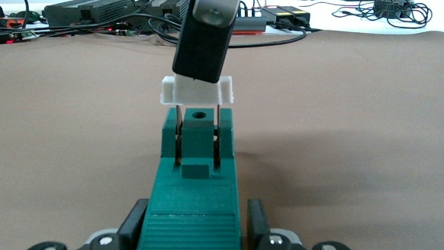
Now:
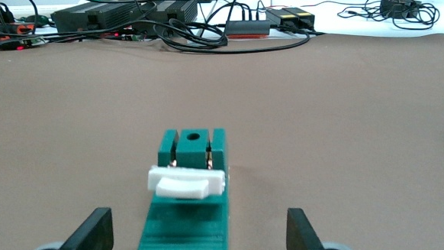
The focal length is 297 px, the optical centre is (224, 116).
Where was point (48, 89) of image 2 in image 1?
[40, 80]
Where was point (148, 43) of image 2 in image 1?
[143, 38]
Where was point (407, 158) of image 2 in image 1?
[413, 144]
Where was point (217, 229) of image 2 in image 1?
[227, 208]
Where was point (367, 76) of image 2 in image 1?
[366, 68]
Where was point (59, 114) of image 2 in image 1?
[52, 103]
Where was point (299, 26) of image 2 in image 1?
[295, 23]
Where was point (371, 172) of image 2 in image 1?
[378, 157]
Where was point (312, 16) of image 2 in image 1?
[307, 14]
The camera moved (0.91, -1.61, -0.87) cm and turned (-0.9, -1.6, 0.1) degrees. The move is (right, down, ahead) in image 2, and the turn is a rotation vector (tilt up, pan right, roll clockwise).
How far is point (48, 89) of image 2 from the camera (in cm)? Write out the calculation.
In image 1: (40, 80)
Lens distortion: small
With the camera's turn undone = (40, 80) rotated by (0.9, 1.6, -0.1) degrees = (51, 76)
Parallax in y = 76 - 89 = -13 px
Pixels from centre = 76 - 116 = -40 px
Depth = (focal length * move down - pixels from centre * move ahead) / parallax = (297 * (-1.61) - (-40) * (-0.87)) / (-13) = (-478.17 - 34.8) / (-13) = -512.97 / (-13) = 39.5 cm
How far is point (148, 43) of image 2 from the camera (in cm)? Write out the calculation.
In image 1: (143, 38)
Lens distortion: small
With the camera's turn undone = (143, 38) rotated by (0.9, 1.6, -0.1) degrees = (151, 34)
Parallax in y = 34 - 43 = -9 px, too small to triangulate
Depth ~ 58.9 cm
